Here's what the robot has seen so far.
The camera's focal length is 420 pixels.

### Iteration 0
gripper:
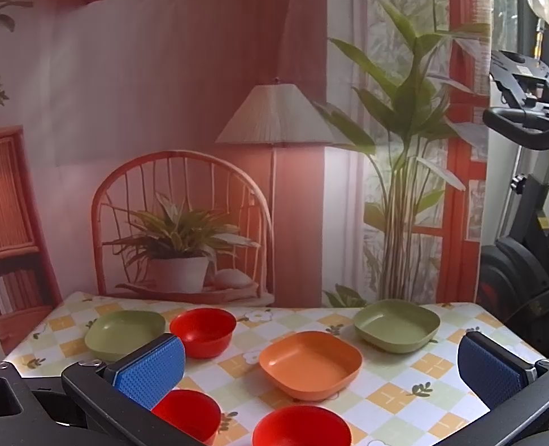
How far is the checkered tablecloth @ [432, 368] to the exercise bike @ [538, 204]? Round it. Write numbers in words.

Fifty-seven centimetres.

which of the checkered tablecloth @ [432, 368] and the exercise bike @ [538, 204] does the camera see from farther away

The exercise bike.


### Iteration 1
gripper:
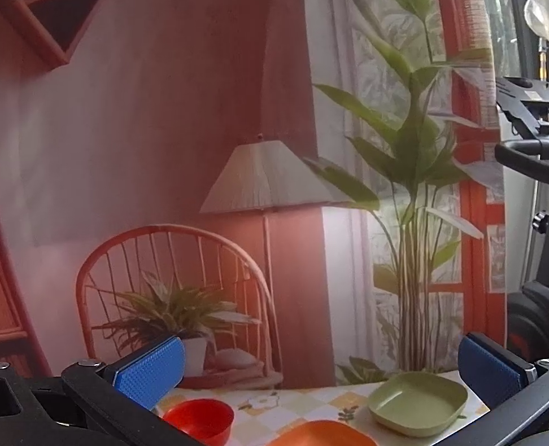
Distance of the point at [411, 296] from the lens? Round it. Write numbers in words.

Eighty-eight centimetres.

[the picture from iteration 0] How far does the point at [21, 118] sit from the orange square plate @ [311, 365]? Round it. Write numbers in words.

Eighty-three centimetres.

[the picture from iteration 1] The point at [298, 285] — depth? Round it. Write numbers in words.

Eighty-eight centimetres.

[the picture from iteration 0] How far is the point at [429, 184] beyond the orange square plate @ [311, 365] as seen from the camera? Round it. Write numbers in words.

Twenty-seven centimetres.

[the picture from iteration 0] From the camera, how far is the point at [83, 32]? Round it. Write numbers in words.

Eighty centimetres.

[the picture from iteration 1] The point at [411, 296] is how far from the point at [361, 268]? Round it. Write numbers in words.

Thirteen centimetres.

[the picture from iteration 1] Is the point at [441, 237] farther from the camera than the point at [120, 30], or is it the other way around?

The point at [441, 237].

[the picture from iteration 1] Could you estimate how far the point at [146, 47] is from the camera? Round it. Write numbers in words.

Seventy-five centimetres.

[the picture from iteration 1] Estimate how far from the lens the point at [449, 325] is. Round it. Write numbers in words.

Eighty-nine centimetres.

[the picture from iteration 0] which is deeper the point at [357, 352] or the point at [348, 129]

The point at [348, 129].

